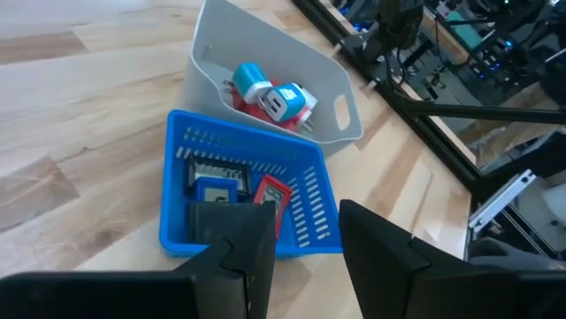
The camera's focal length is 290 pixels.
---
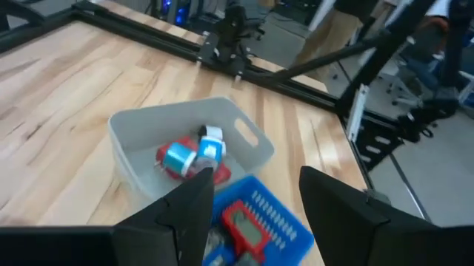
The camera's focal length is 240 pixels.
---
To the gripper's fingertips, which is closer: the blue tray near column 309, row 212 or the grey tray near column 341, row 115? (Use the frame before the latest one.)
The blue tray

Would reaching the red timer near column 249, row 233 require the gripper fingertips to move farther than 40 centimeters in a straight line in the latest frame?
No

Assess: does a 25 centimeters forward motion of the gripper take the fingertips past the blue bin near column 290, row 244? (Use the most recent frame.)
Yes

